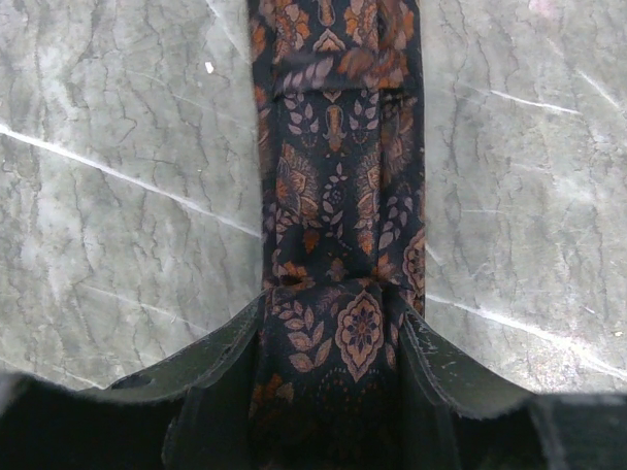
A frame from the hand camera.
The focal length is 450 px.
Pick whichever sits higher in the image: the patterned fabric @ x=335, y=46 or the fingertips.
the patterned fabric @ x=335, y=46
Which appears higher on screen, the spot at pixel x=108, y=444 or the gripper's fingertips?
the gripper's fingertips
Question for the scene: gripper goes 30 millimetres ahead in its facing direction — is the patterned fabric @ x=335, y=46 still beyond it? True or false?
true
